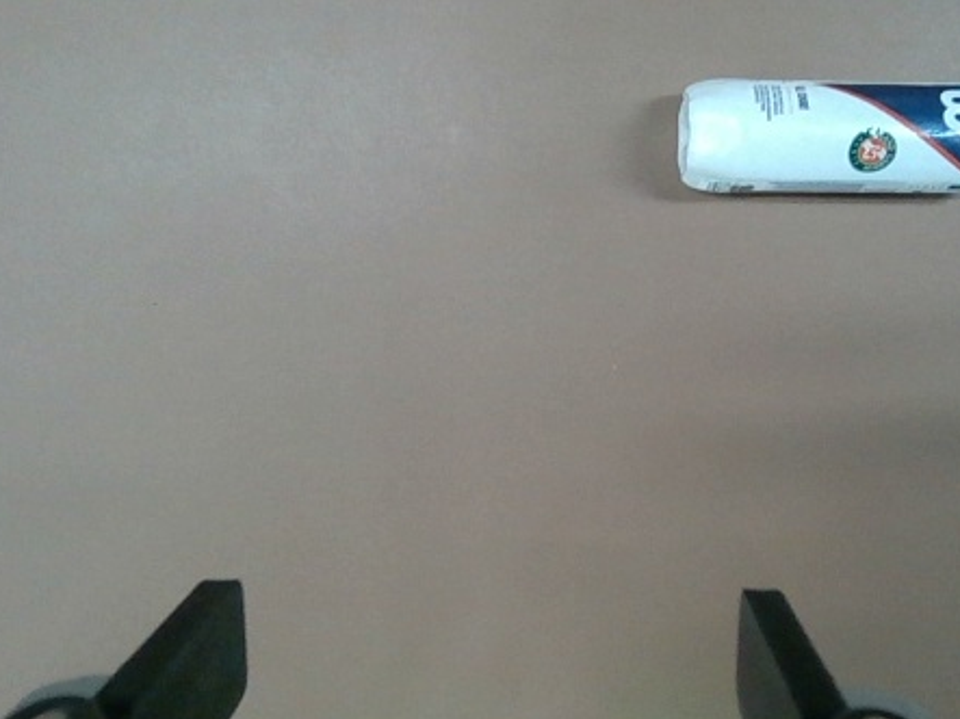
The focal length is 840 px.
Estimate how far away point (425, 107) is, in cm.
61.3
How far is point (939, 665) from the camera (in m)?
0.661
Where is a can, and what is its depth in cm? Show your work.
Location: (753, 135)
Endpoints: (850, 191), (852, 83)
Size in pixels = √((852 - 850)² + (191 - 83)²) = 108 px
Real size ≈ 7.0 cm
Depth = focal length × real size / size in pixels = 840 × 7.0 / 108 = 54.4 cm
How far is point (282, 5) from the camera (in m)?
0.606
